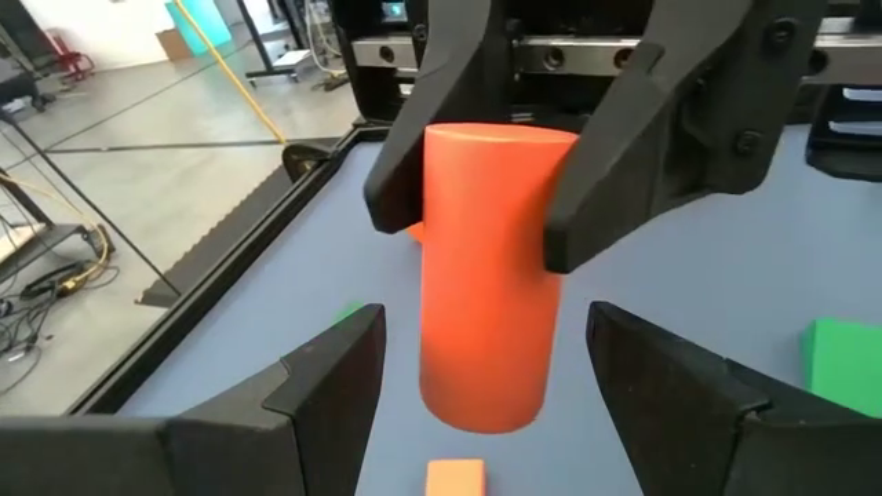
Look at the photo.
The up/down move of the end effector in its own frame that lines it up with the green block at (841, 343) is 7.1 centimetres down.
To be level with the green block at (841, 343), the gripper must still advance 11.0 centimetres.
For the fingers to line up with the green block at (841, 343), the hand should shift 20.2 centimetres to the right.
